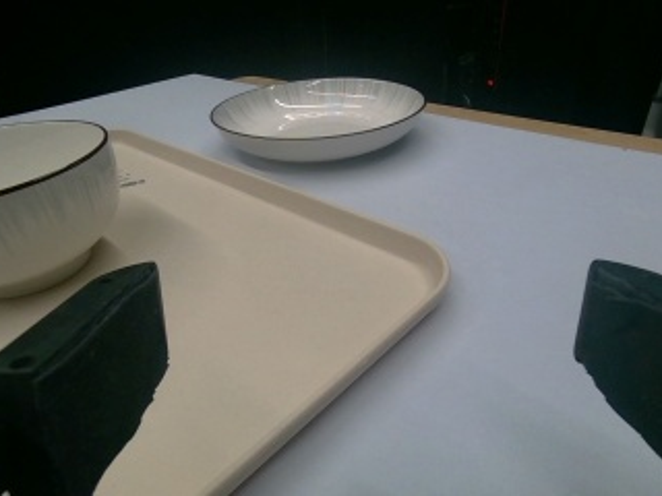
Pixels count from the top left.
How far away from the viewer does the spot at pixel [491, 89] sit?
around 138.1cm
How far away from the viewer does the spot at pixel [441, 422] sit?
around 15.1cm
How far away from the viewer does the spot at pixel [594, 104] sit?
around 136.8cm
How far away from the viewer does the spot at pixel [553, 418] sit?
around 15.0cm
How far away from the viewer does the spot at pixel [528, 50] sit?
around 130.0cm
How far away from the viewer does the spot at pixel [584, 451] sit?
around 14.0cm
Please give distance of the spot at pixel [584, 451] from the spot at pixel [553, 418].
around 1.3cm
